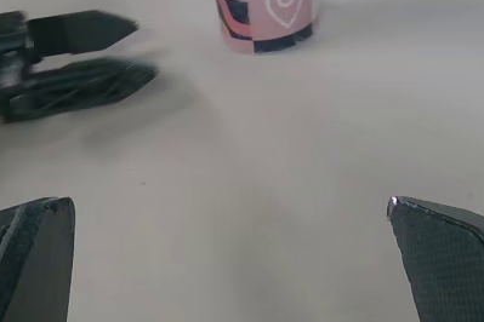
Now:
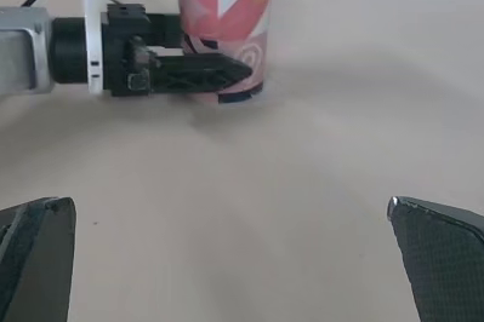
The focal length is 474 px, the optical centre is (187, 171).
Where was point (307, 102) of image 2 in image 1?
[362, 40]
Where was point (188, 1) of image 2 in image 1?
out of view
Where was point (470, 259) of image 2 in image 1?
on the gripper
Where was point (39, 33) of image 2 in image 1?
moved
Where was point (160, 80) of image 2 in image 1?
moved
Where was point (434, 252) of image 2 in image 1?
on the gripper
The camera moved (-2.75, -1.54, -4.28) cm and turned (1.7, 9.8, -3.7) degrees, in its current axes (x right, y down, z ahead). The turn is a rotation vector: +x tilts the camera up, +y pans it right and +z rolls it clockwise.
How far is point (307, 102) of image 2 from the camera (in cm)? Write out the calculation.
In image 1: (362, 40)
Lens distortion: small
Corrected for the turn = (362, 40) rotated by (-1.7, -9.8, 3.7) degrees = (281, 69)
Parallax in y = 69 − 102 = -33 px
Pixels from centre = 69 − 171 = -102 px
Depth = (focal length × move down − pixels from centre × move ahead) / parallax = (474 × (-1.54) − (-102) × (-4.28)) / (-33) = (-729.96 − 436.56) / (-33) = -1166.52 / (-33) = 35.3 cm
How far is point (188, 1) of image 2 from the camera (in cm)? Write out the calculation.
In image 1: out of view, so can't triangulate
Depth ≈ 31.4 cm
